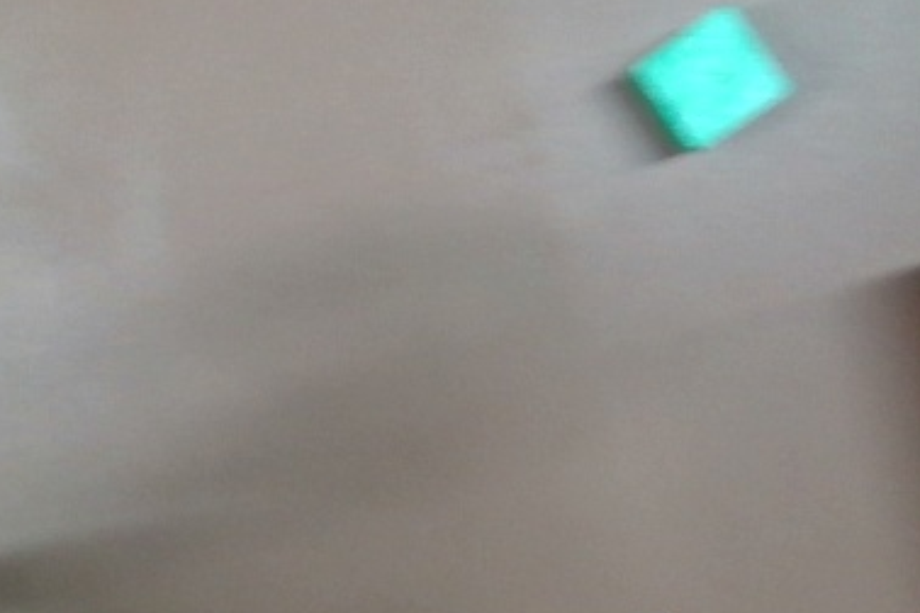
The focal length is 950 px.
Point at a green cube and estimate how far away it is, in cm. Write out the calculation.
Position in the image: (714, 79)
Opposite edges: (656, 118), (762, 45)
Apparent size = √((762 − 656)² + (118 − 45)²) = 129 px
True size ≈ 5.7 cm
Depth = focal length × true size ÷ apparent size = 950 × 5.7 ÷ 129 = 42.0 cm
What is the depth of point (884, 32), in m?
0.468
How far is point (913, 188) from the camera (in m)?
0.474
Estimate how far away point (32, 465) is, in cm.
55.9
